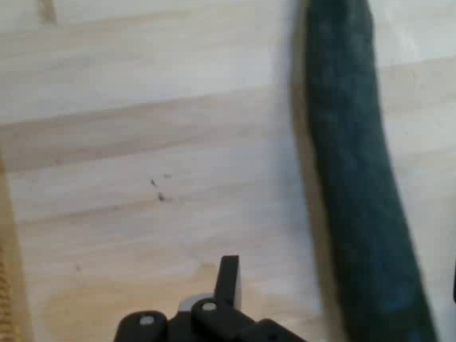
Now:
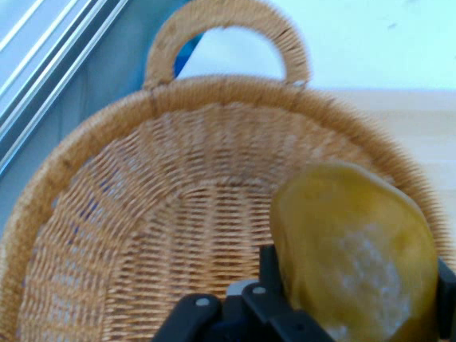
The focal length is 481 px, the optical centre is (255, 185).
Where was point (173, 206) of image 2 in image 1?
out of view
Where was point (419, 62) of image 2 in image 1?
out of view
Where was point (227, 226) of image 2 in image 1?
out of view
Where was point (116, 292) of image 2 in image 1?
out of view
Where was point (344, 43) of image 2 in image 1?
out of view
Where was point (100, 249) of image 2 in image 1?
out of view
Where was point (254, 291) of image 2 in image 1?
on the gripper
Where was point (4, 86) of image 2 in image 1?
out of view
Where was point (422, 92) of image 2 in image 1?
out of view
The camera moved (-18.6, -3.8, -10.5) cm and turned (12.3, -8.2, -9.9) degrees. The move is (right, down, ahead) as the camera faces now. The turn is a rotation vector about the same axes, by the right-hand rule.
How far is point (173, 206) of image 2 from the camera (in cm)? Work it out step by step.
In image 1: out of view, so can't triangulate
Estimated depth: about 36.1 cm
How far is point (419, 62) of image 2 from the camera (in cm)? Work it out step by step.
In image 1: out of view, so can't triangulate
Estimated depth: about 45.4 cm
